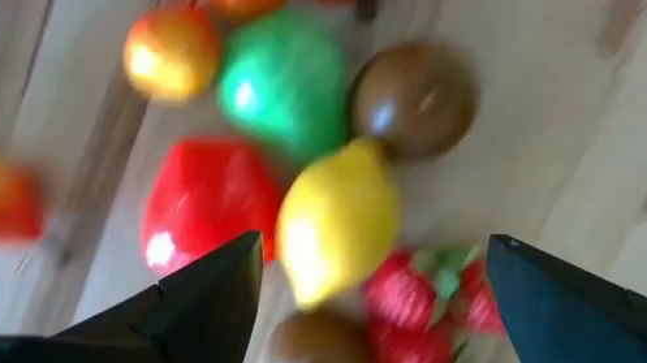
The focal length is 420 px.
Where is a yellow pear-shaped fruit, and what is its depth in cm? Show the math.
Location: (341, 208)
Endpoints: (280, 253), (396, 190)
Size in pixels = √((396 − 280)² + (253 − 190)²) = 132 px
Actual size ≈ 4.9 cm
Depth = focal length × actual size / size in pixels = 420 × 4.9 / 132 = 15.6 cm
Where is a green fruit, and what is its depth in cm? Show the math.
Location: (284, 67)
Endpoints: (281, 12), (283, 155)
Size in pixels = √((283 − 281)² + (155 − 12)²) = 143 px
Actual size ≈ 5.3 cm
Depth = focal length × actual size / size in pixels = 420 × 5.3 / 143 = 15.6 cm
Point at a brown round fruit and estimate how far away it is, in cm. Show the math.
Location: (414, 91)
Endpoints: (353, 100), (475, 100)
Size in pixels = 475 − 353 = 122 px
Actual size ≈ 4.6 cm
Depth = focal length × actual size / size in pixels = 420 × 4.6 / 122 = 15.8 cm
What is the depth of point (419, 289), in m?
0.162
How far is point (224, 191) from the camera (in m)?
0.157
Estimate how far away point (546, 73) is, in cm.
18.3
